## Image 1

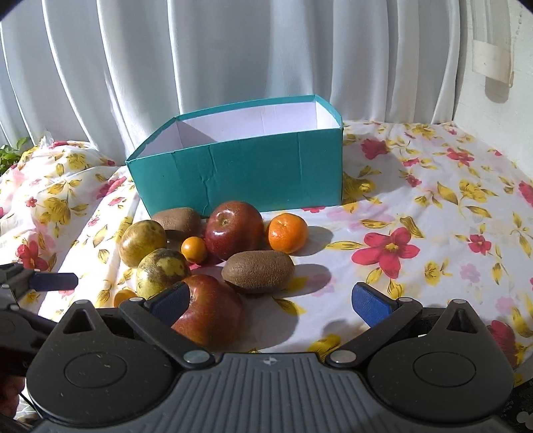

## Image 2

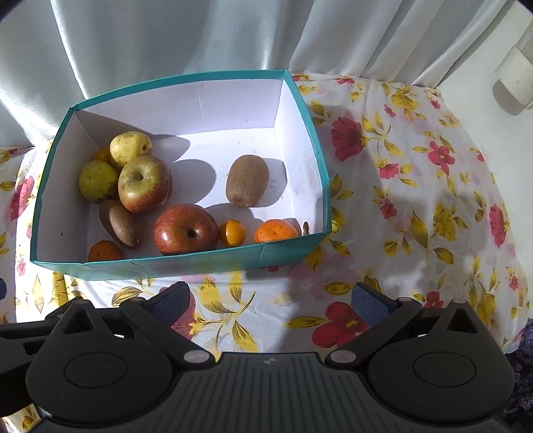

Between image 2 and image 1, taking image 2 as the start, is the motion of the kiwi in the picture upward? no
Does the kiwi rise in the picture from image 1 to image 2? yes
